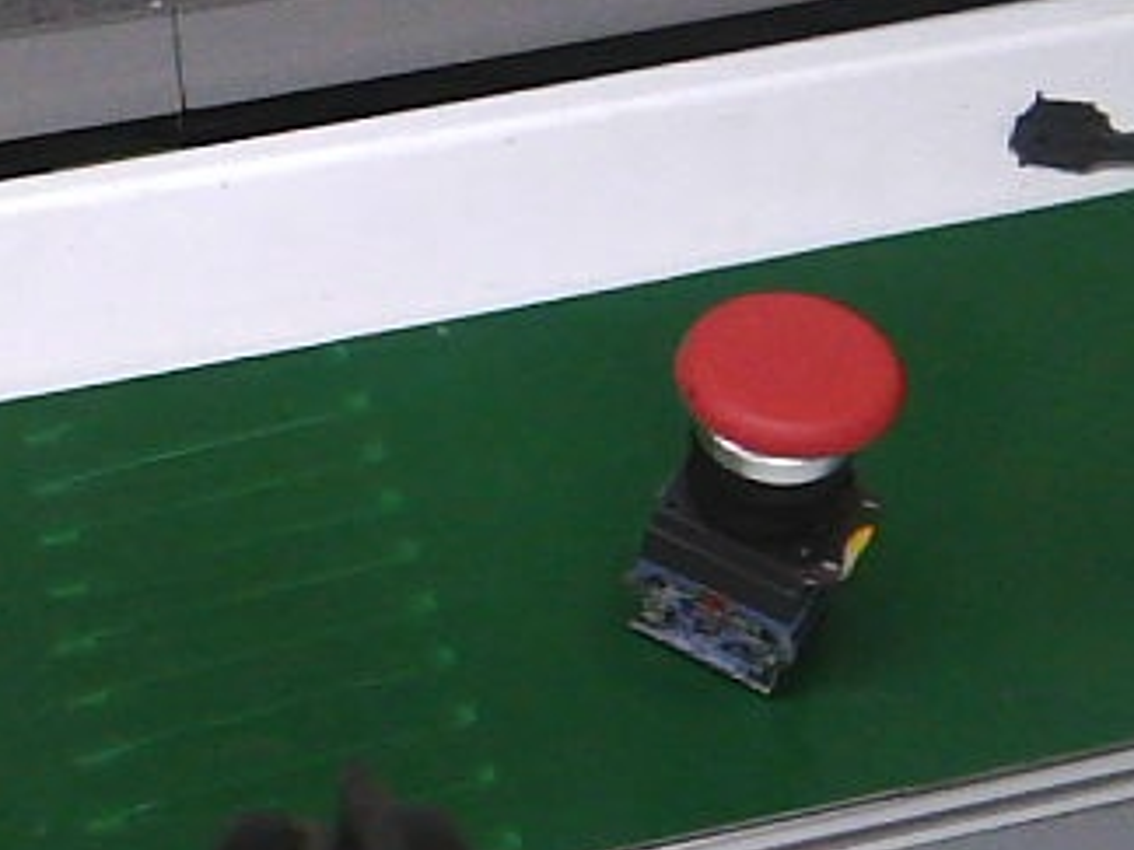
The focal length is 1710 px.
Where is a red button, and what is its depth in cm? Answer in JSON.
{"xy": [782, 372], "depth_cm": 29.2}
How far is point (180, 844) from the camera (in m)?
0.329
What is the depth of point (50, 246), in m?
0.540
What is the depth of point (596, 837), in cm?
32.6
